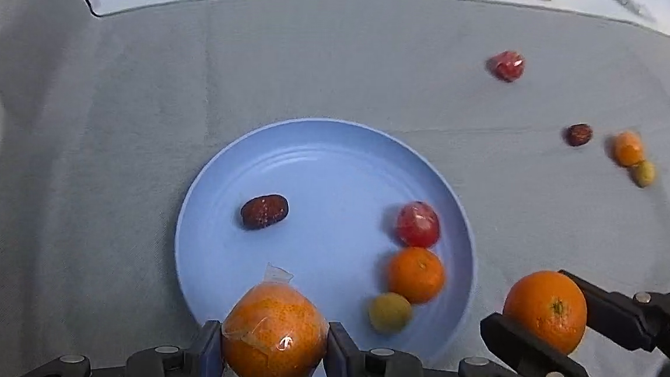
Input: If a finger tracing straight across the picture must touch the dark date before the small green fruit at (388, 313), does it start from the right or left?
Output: right
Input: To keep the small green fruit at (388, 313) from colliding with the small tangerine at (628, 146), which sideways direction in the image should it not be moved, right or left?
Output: right
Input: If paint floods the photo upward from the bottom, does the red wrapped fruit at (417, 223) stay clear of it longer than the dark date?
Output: no
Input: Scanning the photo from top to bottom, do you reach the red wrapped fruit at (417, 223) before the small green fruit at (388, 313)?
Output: yes
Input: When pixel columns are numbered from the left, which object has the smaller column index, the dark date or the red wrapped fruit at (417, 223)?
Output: the red wrapped fruit
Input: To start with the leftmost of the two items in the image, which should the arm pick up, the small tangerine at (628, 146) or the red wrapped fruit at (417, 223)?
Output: the red wrapped fruit
